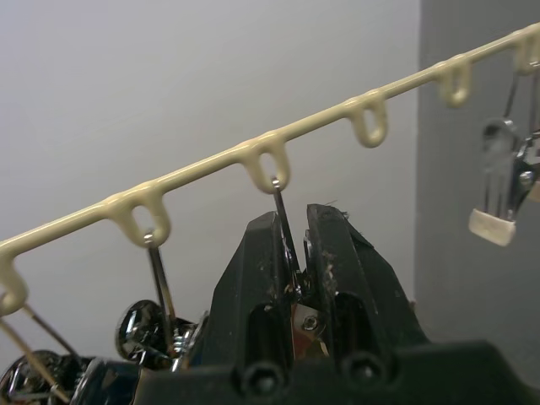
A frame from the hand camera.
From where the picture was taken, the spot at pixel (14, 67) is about 647 millimeters away.
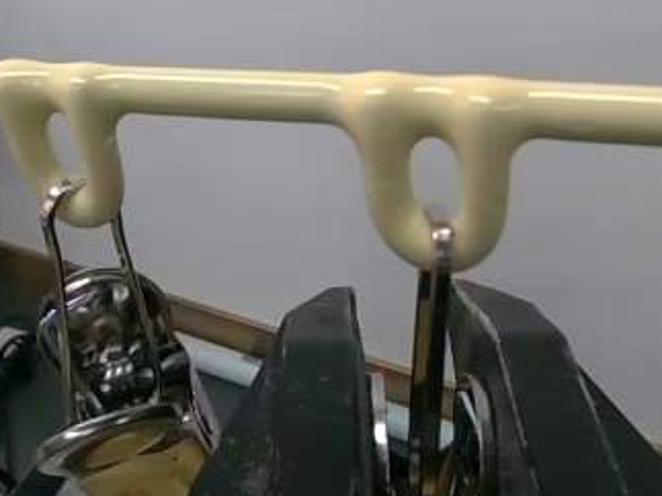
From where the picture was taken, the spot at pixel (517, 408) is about 72 millimeters away.
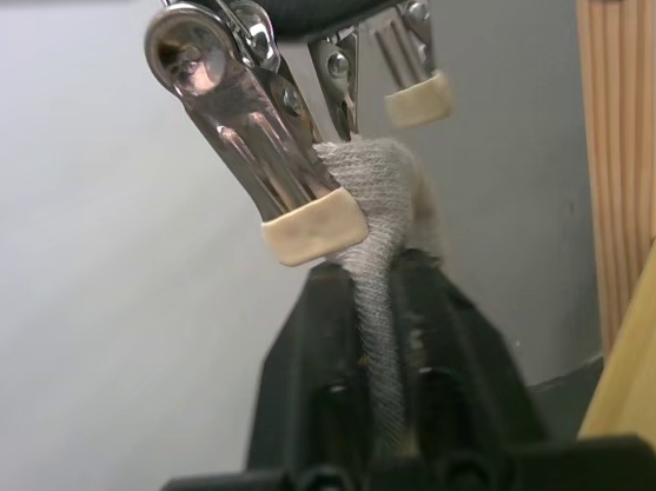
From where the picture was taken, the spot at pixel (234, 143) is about 86 millimeters away.
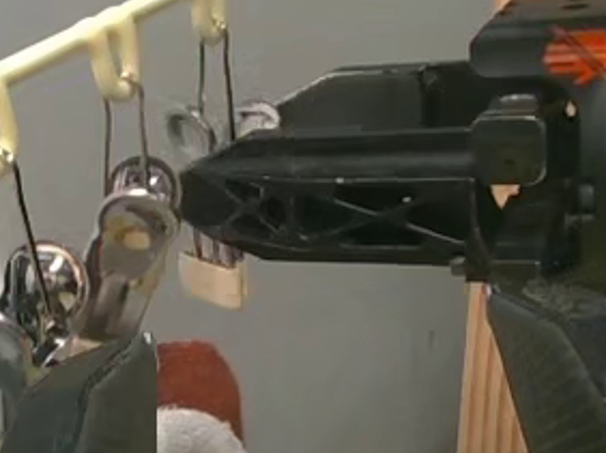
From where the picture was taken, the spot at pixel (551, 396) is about 84 millimeters away.
